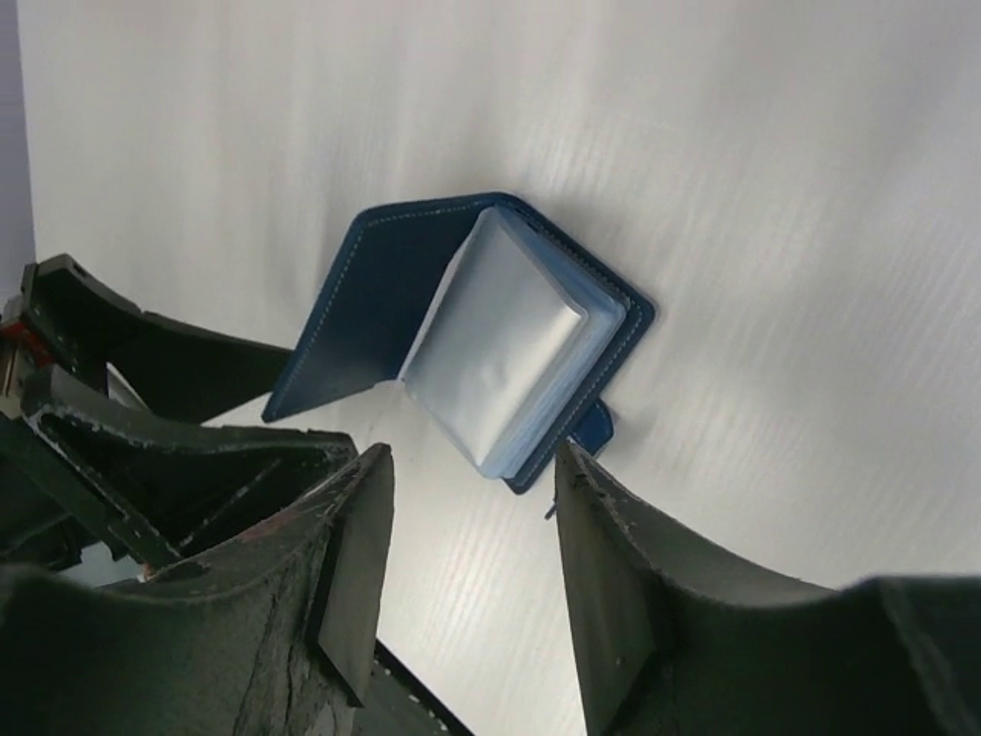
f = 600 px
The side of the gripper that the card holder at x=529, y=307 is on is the right.
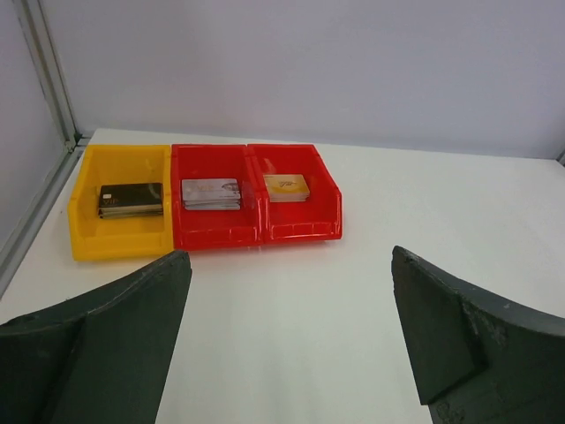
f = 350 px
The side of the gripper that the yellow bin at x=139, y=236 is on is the left.
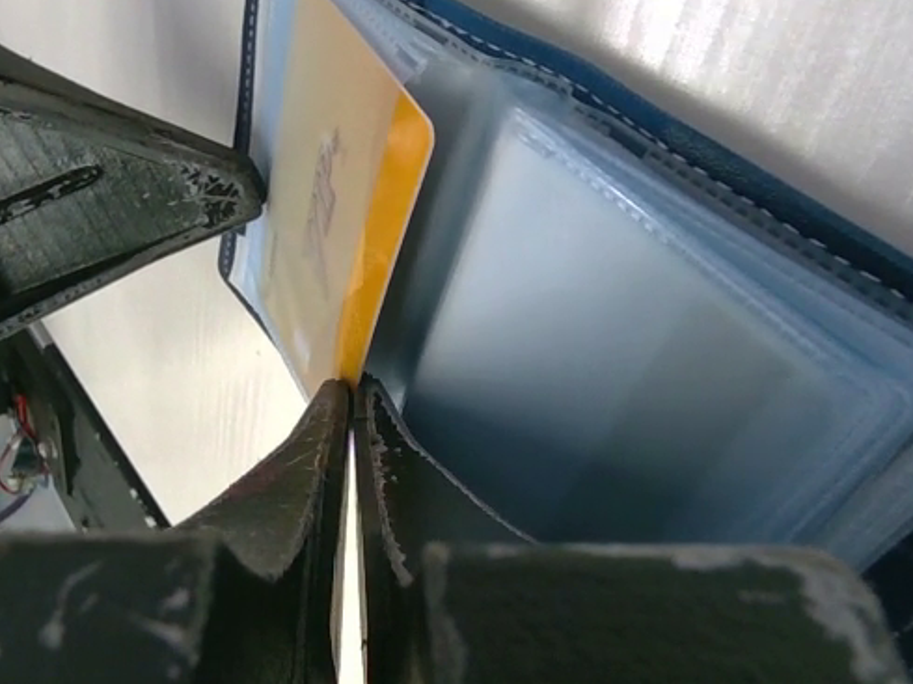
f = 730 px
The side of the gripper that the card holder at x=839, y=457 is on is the right.
